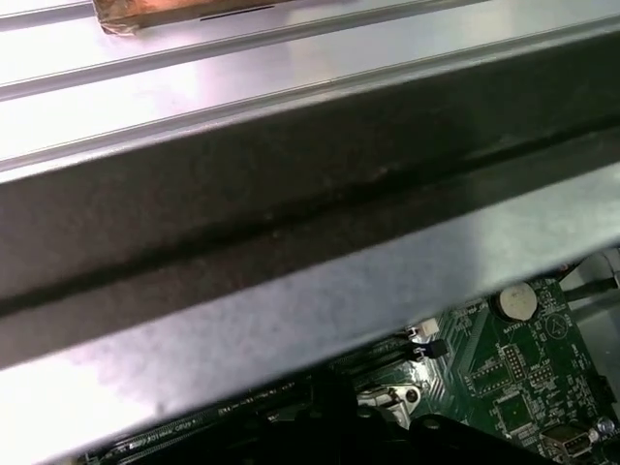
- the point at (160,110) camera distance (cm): 20.5
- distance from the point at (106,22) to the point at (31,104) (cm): 5.8
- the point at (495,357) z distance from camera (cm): 18.4
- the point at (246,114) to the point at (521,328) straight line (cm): 18.0
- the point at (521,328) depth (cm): 18.9
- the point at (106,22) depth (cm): 20.1
